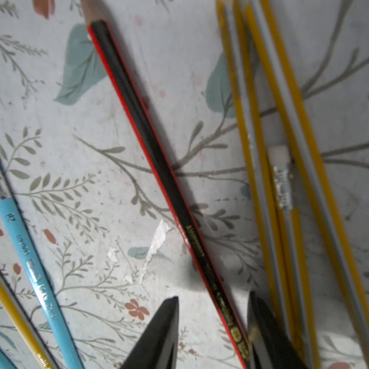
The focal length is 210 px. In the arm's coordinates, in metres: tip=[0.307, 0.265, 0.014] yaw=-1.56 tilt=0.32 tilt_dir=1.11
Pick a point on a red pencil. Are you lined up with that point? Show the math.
Red pencil: at (150, 142)
Spot straight below the gripper: (217, 308)
Gap right in the picture ≈ -0.026 m
Gap up in the picture ≈ 0.067 m
Picture right, in the arm's axes = (cos(yaw), sin(yaw)) = (cos(-1.56), sin(-1.56)) = (0.011, -1.000)
Picture up, in the arm's axes = (-sin(yaw), cos(yaw)) = (1.000, 0.011)
Move = gap right × picture right + gap up × picture up = -0.026 × (0.011, -1.000) + 0.067 × (1.000, 0.011) = (0.067, 0.027) m
Target = tip + move = (0.307, 0.265) + (0.067, 0.027) = (0.374, 0.292) m
Length of the move = √(0.067² + 0.027²) = 0.072 m
Lined up (within 0.02 m)? 0.072 ≥ 0.02, so no
